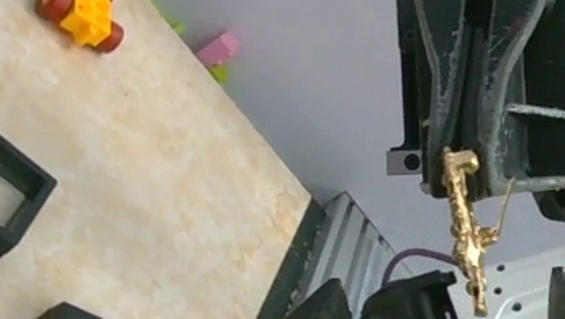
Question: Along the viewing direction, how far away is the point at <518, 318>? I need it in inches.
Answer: 20.3 inches.

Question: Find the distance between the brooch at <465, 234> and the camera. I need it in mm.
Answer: 162 millimetres.

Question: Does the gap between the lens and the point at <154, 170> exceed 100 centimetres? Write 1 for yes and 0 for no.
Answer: 0

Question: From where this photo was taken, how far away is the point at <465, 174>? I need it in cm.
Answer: 17.2 centimetres.

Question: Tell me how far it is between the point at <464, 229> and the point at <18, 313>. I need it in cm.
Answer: 34.8 centimetres.

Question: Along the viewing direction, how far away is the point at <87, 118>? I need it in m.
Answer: 0.590 metres.

